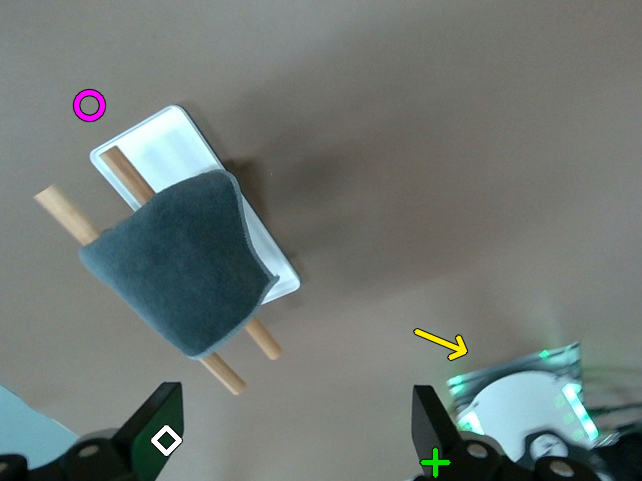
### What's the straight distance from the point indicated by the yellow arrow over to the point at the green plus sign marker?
486 mm

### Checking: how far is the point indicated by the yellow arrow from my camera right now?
562 mm

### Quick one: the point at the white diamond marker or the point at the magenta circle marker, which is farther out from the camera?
the point at the magenta circle marker

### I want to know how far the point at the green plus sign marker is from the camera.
116 mm

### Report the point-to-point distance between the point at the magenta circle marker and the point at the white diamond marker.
339 mm

